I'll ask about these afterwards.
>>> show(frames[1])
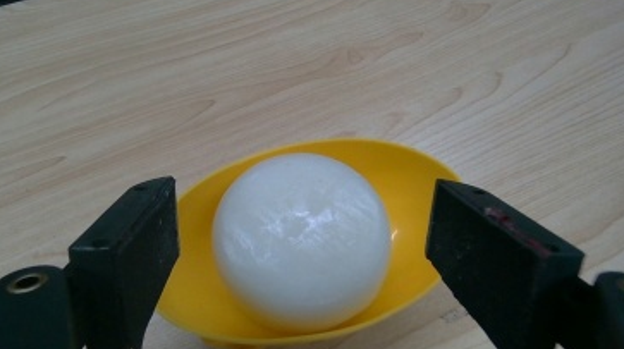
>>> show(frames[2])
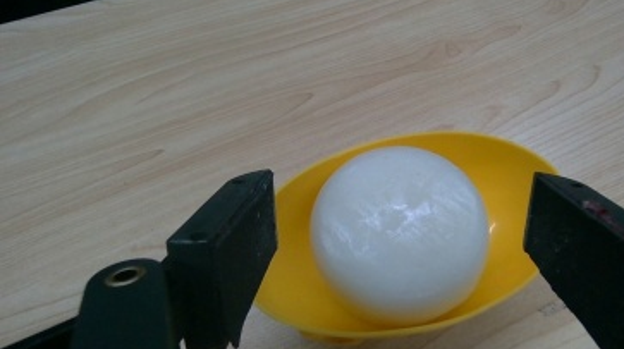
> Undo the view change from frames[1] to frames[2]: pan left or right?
right
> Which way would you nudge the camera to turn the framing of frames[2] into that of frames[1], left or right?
right
